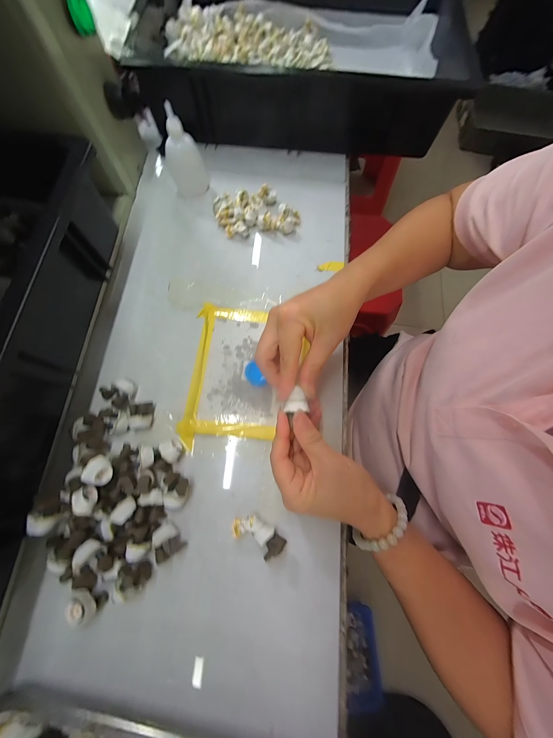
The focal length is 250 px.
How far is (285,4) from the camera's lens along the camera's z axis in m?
0.423

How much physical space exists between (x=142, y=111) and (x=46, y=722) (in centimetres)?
70.4

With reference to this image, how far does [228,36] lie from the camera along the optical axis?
1.406 ft

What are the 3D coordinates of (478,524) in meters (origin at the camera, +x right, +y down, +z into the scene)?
(0.156, 0.120, 0.196)

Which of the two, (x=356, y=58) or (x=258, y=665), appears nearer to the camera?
(x=258, y=665)

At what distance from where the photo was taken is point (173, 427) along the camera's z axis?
0.875ft

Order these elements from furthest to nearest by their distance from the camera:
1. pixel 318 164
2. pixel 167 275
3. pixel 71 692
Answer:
pixel 318 164 → pixel 167 275 → pixel 71 692

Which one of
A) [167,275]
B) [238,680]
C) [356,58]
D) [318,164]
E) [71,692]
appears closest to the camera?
[71,692]

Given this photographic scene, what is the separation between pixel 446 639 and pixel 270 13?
0.872 m

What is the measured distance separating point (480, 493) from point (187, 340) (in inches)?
12.30

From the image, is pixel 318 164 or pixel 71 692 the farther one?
pixel 318 164

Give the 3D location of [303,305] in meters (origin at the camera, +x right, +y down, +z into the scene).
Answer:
(0.022, -0.052, 0.206)

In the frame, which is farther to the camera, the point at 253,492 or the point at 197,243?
the point at 197,243

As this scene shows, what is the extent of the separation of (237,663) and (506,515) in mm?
270

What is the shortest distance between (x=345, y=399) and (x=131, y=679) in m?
0.310

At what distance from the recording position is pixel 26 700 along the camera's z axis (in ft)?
0.627

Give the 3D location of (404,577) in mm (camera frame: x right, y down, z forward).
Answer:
(107, 173, 210)

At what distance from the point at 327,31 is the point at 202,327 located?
60.2cm

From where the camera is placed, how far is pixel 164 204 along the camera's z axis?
1.161 ft

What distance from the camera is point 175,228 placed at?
34.3 centimetres

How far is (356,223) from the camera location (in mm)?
708

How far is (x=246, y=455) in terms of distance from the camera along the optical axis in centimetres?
26.5

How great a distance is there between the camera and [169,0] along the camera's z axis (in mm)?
419
